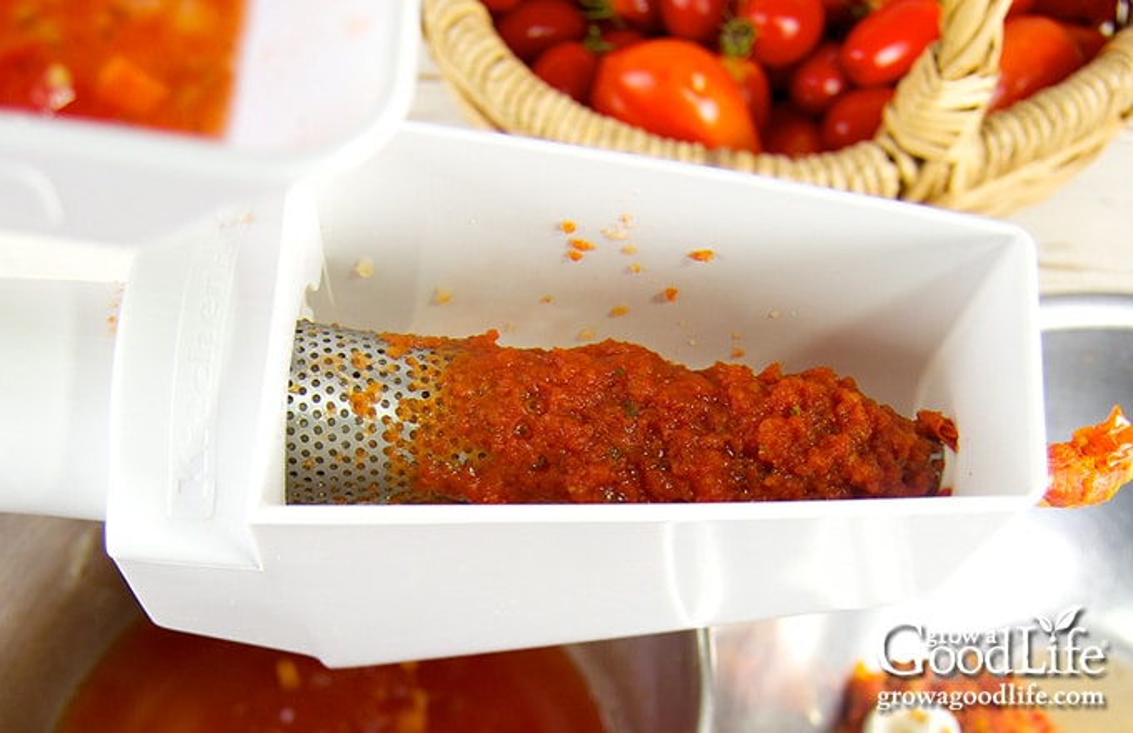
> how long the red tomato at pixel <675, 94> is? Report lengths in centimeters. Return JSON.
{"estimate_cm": 6.5}
